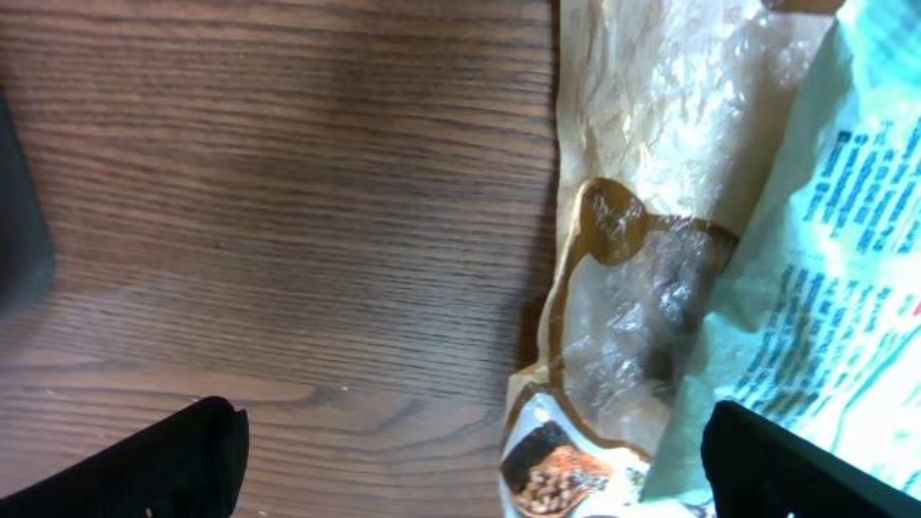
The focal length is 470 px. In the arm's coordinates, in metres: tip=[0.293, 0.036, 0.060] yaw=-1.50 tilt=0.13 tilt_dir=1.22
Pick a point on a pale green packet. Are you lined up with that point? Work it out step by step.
Pale green packet: pixel (808, 353)
Where the gripper would land: (483, 280)
Gap right in the picture ≈ 0.070 m
Gap up in the picture ≈ 0.016 m, ignoring height (the point only appears below the landing spot because of the viewpoint)
Picture right, in the arm's axes = (cos(yaw), sin(yaw)) = (cos(-1.50), sin(-1.50)) = (0.071, -0.997)
Picture up, in the arm's axes = (-sin(yaw), cos(yaw)) = (0.997, 0.071)
Move = gap right * picture right + gap up * picture up = 0.070 * (0.071, -0.997) + 0.016 * (0.997, 0.071) = (0.021, -0.069) m
Goal = tip + move = (0.293, 0.036) + (0.021, -0.069) = (0.314, -0.033) m
Length of the move = sqrt(0.021^2 + (-0.069)^2) = 0.072 m
Lined up (within 0.02 m)? 0.072 >= 0.02, so no
